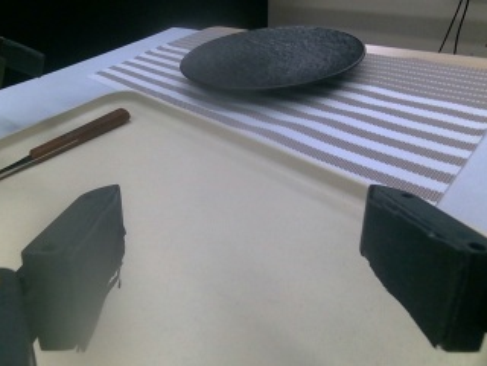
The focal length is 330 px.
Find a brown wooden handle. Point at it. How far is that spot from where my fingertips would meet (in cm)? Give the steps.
Where the fingertips would meet: at (238, 202), depth ≈ 11.2 cm
Brown wooden handle: at (117, 118), depth ≈ 32.3 cm
Forward = object depth - fingertip depth = 32.3 - 11.2 = 21.1 cm
Right of the fingertips ≈ -10.1 cm
Down from the fingertips ≈ -6.9 cm
Straight-line distance = √(forward² + right² + down²) = √(21.1² + (-10.1)² + (-6.9)²) = 24.4 cm
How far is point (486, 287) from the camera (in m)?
0.06
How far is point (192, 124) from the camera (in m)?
0.30
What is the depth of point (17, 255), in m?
0.21
